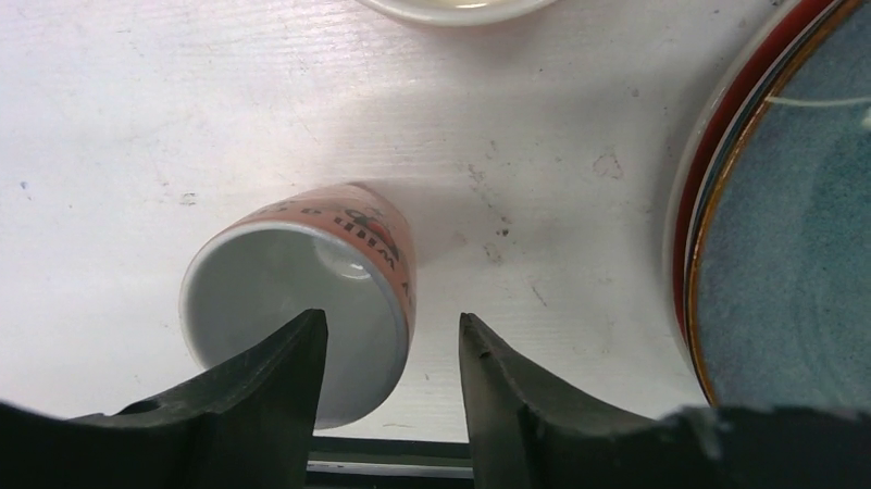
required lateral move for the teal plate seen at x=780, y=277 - right
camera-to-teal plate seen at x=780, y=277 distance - 15.6 centimeters
